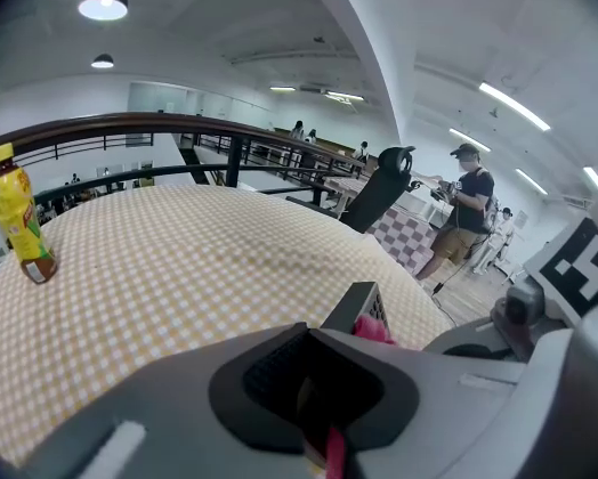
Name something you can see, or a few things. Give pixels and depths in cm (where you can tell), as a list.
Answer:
- bench (170, 261): 26.8 cm
- dark railing (146, 130)

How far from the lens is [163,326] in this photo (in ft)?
0.593

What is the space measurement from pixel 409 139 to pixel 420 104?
136.4cm

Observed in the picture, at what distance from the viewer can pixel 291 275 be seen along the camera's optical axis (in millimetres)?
323

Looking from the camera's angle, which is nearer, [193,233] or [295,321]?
[295,321]

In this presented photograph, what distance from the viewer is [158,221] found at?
1.133 feet

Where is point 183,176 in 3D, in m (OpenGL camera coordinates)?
(-2.677, 1.462, -3.447)

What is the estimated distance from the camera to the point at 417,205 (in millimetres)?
1520

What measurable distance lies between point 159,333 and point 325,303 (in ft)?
0.847

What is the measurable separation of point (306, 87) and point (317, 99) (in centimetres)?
81.8

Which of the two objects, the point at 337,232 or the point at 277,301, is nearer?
the point at 277,301

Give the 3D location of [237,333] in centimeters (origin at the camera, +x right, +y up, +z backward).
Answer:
(-8.3, -12.6, -20.8)

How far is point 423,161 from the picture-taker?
200.82 inches

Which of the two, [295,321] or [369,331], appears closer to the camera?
[369,331]

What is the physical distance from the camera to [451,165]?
4644 mm

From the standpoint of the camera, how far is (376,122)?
17.204 feet

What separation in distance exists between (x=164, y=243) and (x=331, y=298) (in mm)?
343

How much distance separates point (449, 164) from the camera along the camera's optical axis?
468.1cm
